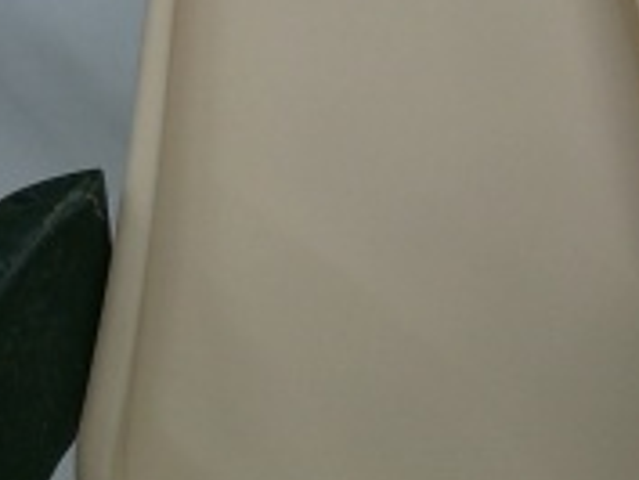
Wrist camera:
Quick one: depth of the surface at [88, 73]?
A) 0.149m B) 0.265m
B
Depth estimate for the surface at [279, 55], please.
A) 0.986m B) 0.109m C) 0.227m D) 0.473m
B
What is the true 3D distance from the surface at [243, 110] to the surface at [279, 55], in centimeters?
1.2cm
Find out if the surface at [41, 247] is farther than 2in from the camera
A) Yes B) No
A
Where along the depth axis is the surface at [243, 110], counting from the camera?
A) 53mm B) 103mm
B
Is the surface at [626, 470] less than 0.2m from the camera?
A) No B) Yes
B
